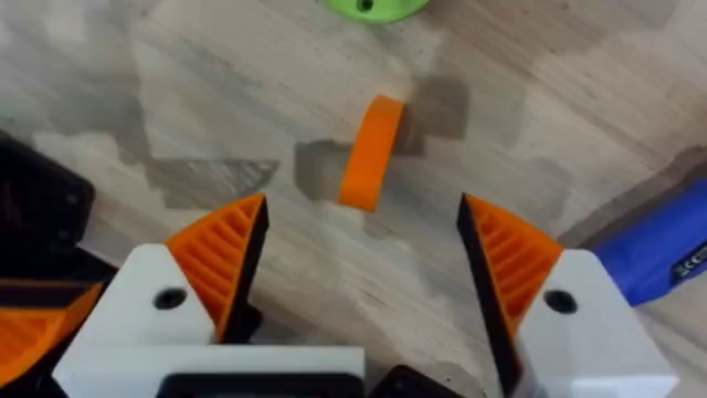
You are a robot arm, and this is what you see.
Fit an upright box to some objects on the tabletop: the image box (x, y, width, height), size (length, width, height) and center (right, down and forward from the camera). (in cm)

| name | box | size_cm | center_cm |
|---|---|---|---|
| orange curved block | [338, 96, 66, 115] | [4.3, 2.0, 9.1] | [1.3, -3.4, 23.7] |

